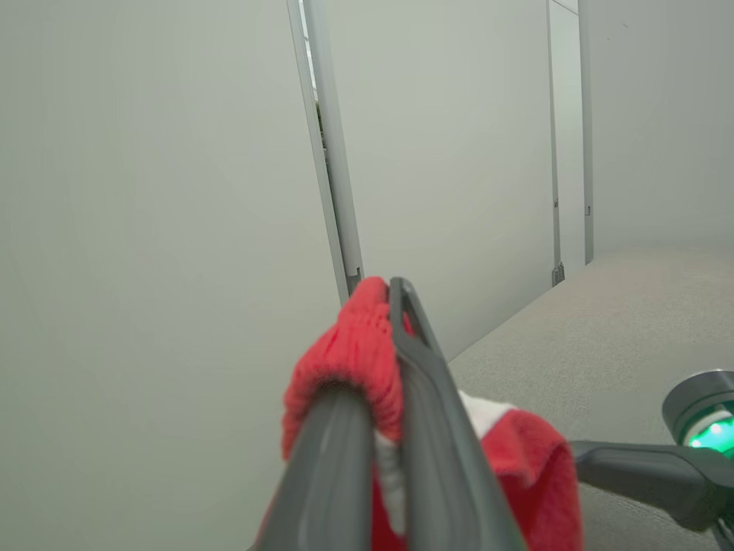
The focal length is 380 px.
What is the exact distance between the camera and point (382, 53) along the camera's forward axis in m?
0.764

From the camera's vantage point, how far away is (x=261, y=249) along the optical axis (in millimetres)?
659

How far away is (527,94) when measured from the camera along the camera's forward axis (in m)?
1.172

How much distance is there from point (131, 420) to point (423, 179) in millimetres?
737

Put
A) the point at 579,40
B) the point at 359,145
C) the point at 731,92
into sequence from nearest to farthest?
the point at 359,145 < the point at 731,92 < the point at 579,40

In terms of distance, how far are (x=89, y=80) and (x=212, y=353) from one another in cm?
41.3

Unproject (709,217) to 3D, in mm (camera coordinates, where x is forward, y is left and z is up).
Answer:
(1020, -1033, 173)

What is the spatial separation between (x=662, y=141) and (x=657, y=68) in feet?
0.706

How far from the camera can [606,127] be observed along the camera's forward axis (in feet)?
3.824

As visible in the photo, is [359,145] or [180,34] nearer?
[180,34]

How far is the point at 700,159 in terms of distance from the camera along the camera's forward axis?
0.993 metres

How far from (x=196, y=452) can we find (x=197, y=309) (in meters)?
0.236

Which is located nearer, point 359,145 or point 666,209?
point 359,145

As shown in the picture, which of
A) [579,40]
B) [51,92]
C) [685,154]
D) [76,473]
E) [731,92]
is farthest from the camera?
[579,40]

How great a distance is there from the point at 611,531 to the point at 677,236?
3.680ft

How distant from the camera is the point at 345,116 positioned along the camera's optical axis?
731 millimetres

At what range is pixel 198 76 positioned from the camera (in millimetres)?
557

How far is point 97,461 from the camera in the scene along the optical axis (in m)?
0.536

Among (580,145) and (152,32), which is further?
(580,145)

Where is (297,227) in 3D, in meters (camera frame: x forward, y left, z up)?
(0.701, 0.127, 0.089)

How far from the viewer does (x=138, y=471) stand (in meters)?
0.573

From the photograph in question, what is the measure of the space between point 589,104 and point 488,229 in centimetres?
58.7

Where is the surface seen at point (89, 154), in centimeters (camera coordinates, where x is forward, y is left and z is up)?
(48.8, 35.3, 15.4)
